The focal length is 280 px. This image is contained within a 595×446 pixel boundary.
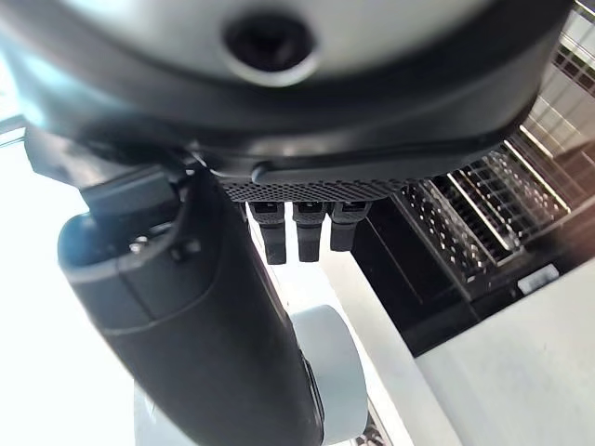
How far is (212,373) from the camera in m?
0.062

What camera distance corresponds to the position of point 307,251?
17.4 cm

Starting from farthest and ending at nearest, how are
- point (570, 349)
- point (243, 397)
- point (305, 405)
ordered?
1. point (570, 349)
2. point (305, 405)
3. point (243, 397)

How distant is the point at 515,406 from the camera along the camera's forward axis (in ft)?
0.963

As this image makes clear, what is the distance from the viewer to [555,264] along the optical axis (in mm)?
352

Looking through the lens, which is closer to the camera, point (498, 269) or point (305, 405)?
point (305, 405)

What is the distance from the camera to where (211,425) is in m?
0.070

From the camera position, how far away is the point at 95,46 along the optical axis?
39mm

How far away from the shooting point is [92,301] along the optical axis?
0.049 metres

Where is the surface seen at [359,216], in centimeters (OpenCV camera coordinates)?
(3.2, -0.8, 14.2)

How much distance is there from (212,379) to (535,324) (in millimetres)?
401

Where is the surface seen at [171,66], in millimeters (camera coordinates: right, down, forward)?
(-19, -25, 42)

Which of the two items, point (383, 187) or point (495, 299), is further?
point (495, 299)

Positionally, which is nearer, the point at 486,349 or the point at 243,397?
the point at 243,397

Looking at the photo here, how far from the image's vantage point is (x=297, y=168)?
0.060 meters

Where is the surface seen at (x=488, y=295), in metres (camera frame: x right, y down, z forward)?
(0.234, 0.076, 0.343)

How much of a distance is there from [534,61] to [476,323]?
357 mm

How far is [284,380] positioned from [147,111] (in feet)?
0.240

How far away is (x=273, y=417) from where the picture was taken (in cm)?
8.0

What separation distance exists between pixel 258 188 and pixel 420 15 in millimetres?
55

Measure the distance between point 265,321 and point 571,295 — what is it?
17.07 inches

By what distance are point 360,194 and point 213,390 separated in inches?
2.63

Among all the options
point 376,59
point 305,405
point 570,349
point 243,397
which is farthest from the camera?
point 570,349
